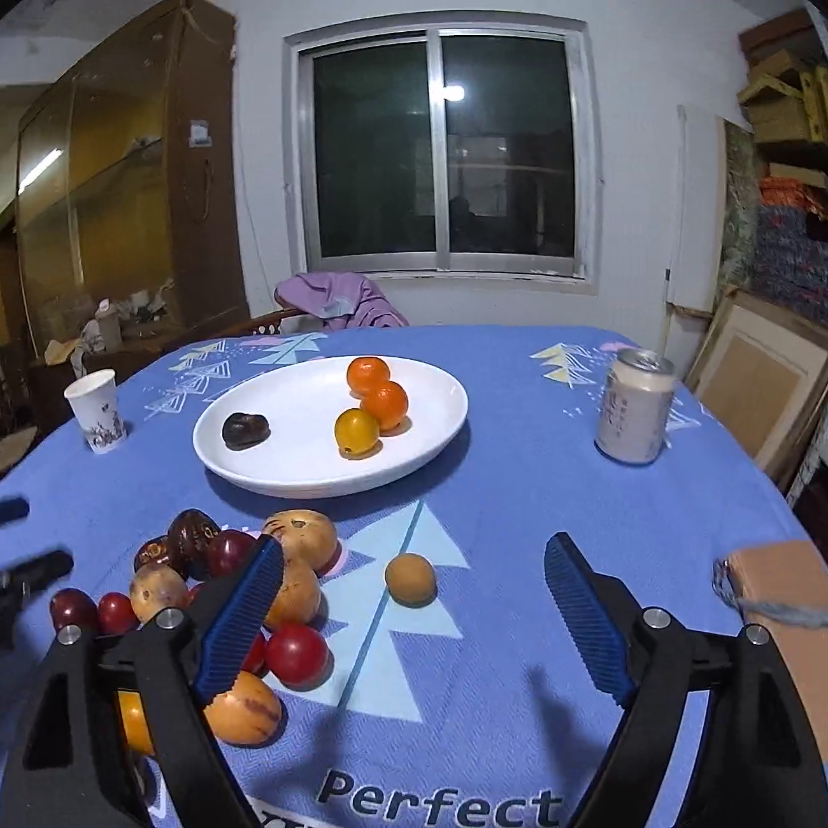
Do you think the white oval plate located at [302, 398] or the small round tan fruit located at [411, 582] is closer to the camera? The small round tan fruit is closer to the camera.
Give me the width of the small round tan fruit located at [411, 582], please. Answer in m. It measures about 0.027 metres.
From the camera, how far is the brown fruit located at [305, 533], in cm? Estimated at 22.1 centimetres.
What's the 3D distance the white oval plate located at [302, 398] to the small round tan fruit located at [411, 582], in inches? 11.5 inches or so.
